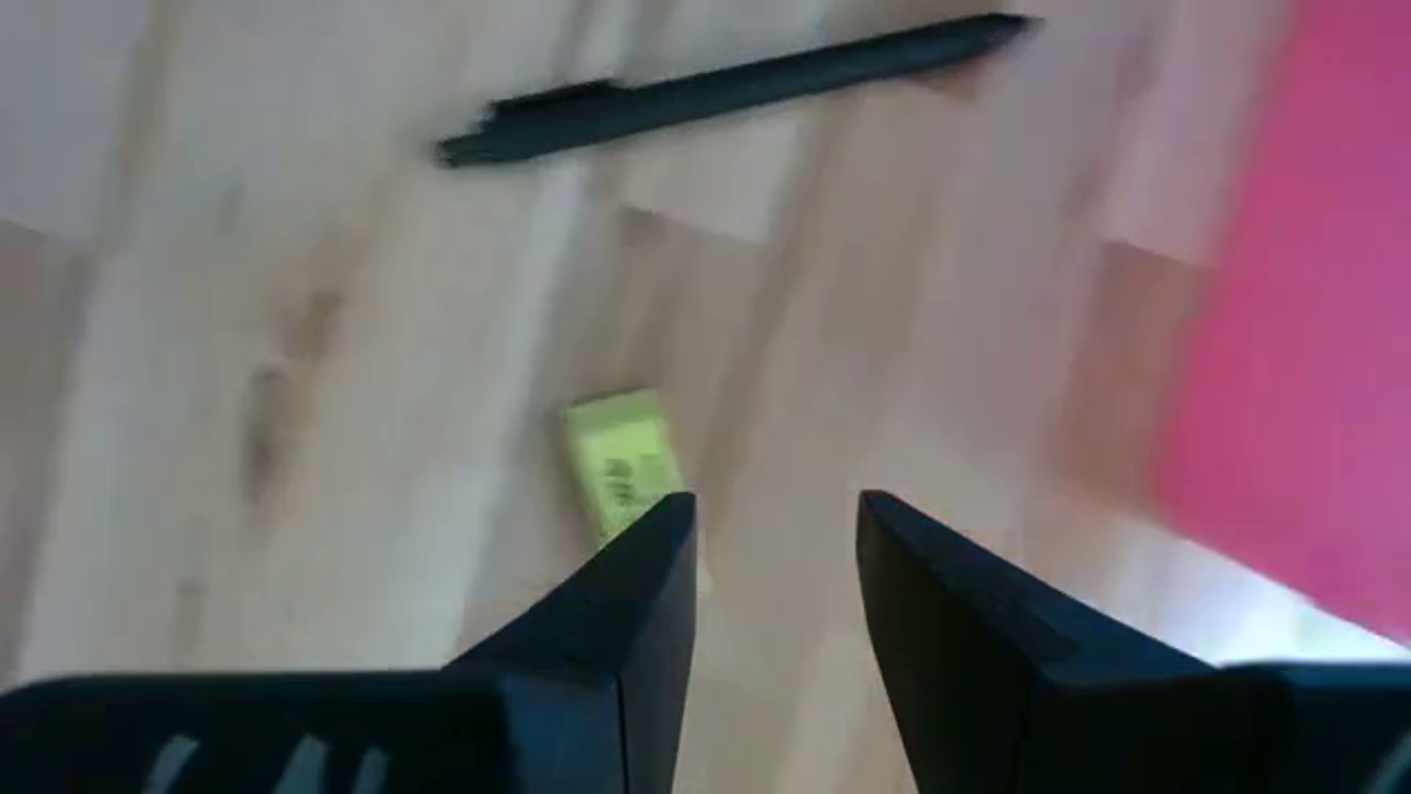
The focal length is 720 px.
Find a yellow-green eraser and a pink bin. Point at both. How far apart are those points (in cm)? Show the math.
Yellow-green eraser: at (620, 462), depth ≈ 16.6 cm
Pink bin: at (1306, 331), depth ≈ 20.1 cm
Difference in the image plane ≈ 19.2 cm
Depth difference = 20.1 − 16.6 = 3.5 cm
Straight-line distance = √(difference in the image plane² + depth difference²) = √(19.2² + 3.5²) = 19.5 cm
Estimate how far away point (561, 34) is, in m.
0.162
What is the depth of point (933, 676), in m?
0.079
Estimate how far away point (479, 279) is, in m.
0.164
